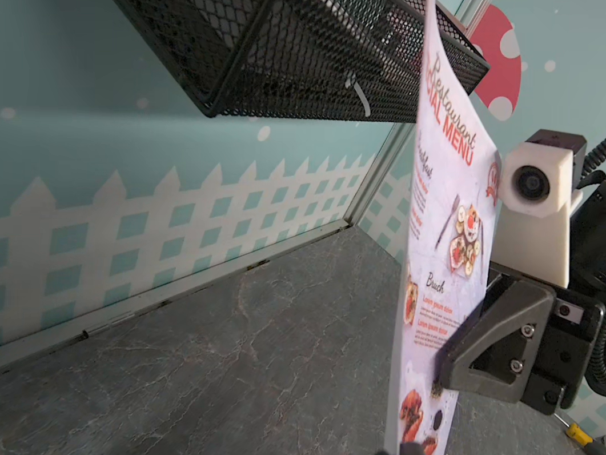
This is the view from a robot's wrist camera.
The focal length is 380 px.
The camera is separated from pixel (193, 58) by 19.7 centimeters.
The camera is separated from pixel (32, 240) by 40.0 centimeters.
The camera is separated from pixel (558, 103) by 64.1 centimeters.
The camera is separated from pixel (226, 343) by 50.8 centimeters.
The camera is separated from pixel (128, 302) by 52.4 centimeters.
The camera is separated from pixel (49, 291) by 44.5 centimeters.
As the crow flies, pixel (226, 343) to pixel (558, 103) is 68.0 centimeters.
